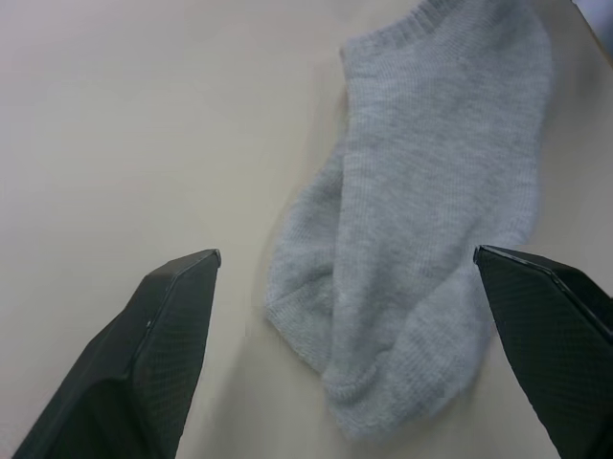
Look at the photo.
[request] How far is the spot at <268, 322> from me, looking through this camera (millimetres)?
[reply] Approx. 131 mm
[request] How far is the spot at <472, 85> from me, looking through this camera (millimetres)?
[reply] Approx. 159 mm
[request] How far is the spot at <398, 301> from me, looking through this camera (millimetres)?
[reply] Approx. 122 mm
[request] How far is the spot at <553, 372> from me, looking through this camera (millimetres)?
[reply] Approx. 71 mm
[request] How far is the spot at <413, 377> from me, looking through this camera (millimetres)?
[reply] Approx. 108 mm
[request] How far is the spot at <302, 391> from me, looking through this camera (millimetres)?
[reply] Approx. 121 mm
